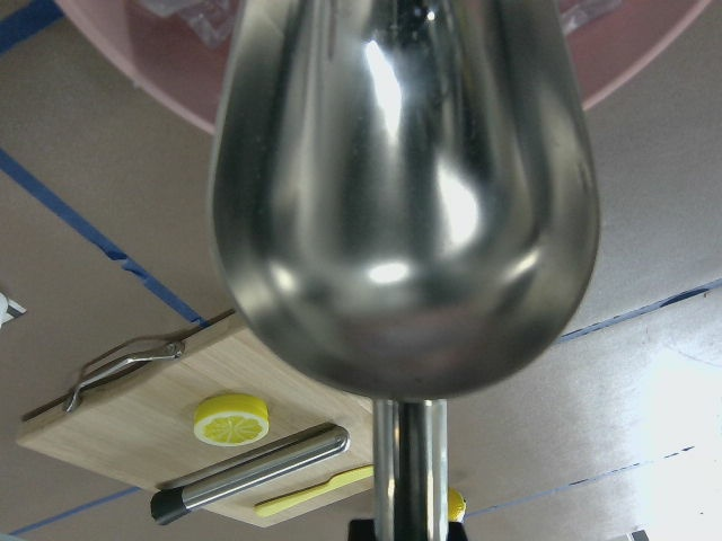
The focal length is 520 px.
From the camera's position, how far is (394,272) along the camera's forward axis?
9.9cm

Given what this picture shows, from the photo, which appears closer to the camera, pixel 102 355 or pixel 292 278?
pixel 292 278

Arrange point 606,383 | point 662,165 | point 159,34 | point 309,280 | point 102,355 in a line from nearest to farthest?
point 309,280 < point 159,34 < point 662,165 < point 102,355 < point 606,383

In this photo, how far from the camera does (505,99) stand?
10.1 cm

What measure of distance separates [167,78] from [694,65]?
0.896ft

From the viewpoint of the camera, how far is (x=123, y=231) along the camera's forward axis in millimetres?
302

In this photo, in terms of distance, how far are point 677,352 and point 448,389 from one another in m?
0.500

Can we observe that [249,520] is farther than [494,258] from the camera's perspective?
Yes

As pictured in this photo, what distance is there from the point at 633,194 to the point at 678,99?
0.068 metres

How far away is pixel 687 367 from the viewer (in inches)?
21.11

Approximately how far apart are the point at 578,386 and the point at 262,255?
0.503 meters

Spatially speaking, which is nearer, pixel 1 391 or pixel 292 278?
pixel 292 278

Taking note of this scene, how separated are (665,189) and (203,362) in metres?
0.339

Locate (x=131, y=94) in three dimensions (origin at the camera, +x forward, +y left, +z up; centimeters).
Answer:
(24.4, 10.8, 8.2)

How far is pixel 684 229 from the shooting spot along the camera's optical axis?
37.6cm

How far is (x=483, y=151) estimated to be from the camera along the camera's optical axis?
9.7 cm

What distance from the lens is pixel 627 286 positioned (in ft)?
1.367

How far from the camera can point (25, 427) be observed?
1.373ft

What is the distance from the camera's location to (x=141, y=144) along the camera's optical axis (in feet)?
0.867

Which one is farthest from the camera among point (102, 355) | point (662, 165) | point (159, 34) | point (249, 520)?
point (249, 520)

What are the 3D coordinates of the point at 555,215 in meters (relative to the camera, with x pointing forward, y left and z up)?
(0.108, -0.040, 0.011)

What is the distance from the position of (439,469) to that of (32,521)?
25.30 inches

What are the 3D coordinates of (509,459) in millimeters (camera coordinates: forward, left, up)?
(647, -182, -237)
